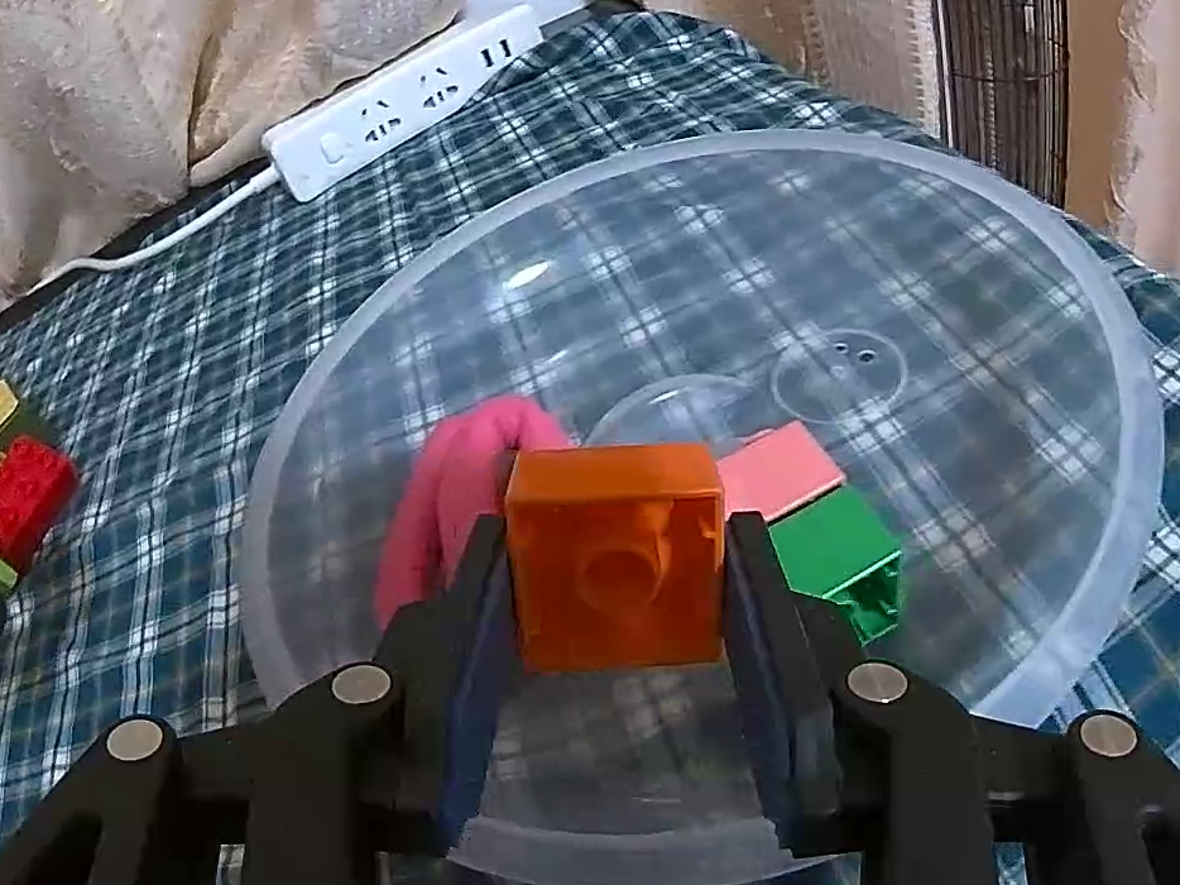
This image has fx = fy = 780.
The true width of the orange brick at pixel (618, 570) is 0.031m.
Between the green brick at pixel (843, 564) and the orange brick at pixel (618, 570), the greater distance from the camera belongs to the green brick.
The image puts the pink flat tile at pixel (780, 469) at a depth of 0.149m.
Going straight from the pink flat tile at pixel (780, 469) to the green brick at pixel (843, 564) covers 0.025m.
